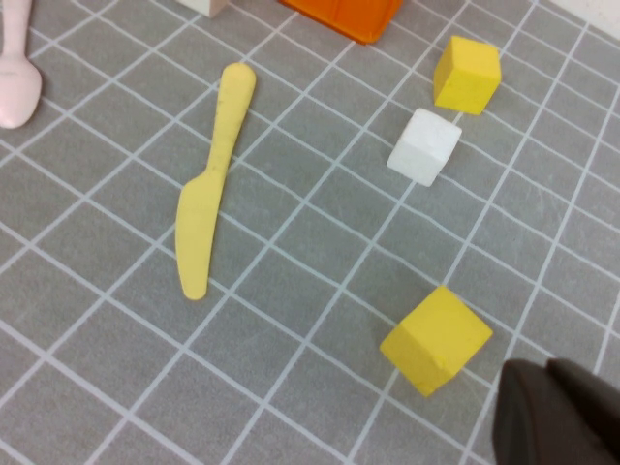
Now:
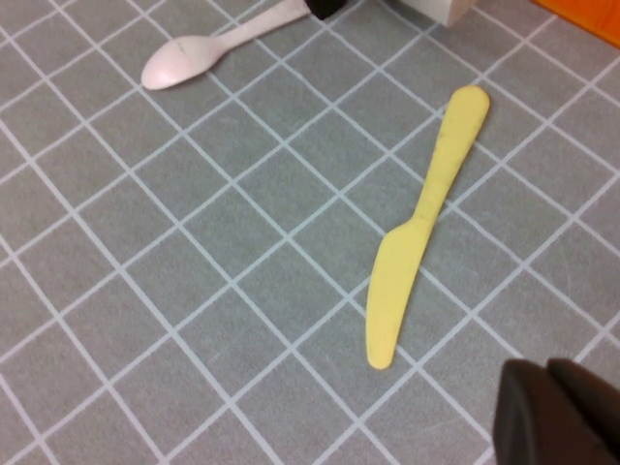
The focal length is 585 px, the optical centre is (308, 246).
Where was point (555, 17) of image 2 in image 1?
[297, 13]
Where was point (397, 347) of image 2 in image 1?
[209, 279]
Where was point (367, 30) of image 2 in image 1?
[136, 18]
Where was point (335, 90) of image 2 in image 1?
[113, 67]
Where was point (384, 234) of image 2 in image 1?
[181, 187]
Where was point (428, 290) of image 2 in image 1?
[229, 229]
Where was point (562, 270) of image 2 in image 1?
[334, 202]
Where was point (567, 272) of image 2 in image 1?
[338, 203]
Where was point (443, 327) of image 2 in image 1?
[247, 258]
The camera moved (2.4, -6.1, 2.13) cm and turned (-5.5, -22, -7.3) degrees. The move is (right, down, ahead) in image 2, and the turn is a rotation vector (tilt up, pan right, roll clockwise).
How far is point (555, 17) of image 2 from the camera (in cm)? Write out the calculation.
In image 1: (297, 13)
Lens distortion: small
Corrected for the turn = (297, 13) rotated by (5.5, 22, 7.3) degrees = (576, -62)
Shift in y = -62 − 17 = -79 px
Pixels from centre = -62 − 246 = -308 px
Depth = (focal length × move down − pixels from centre × move ahead) ÷ shift = (585 × (-6.1) − (-308) × 2.13) ÷ (-79) = (-3568.5 − (-656.04)) ÷ (-79) = -2912.46 ÷ (-79) = 36.9 cm
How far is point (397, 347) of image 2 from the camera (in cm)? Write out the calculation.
In image 1: (209, 279)
Lens distortion: small
Corrected for the turn = (209, 279) rotated by (5.5, 22, 7.3) degrees = (436, 224)
Shift in y = 224 − 347 = -123 px
Pixels from centre = 224 − 246 = -22 px
Depth = (focal length × move down − pixels from centre × move ahead) ÷ shift = (585 × (-6.1) − (-22) × 2.13) ÷ (-123) = (-3568.5 − (-46.86)) ÷ (-123) = -3521.64 ÷ (-123) = 28.6 cm
